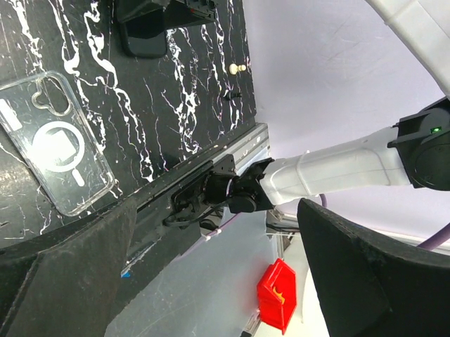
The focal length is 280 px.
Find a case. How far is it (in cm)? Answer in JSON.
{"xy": [44, 122], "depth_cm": 28.9}
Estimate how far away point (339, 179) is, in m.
0.360
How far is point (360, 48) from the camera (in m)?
0.542
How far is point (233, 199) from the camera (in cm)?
46.9
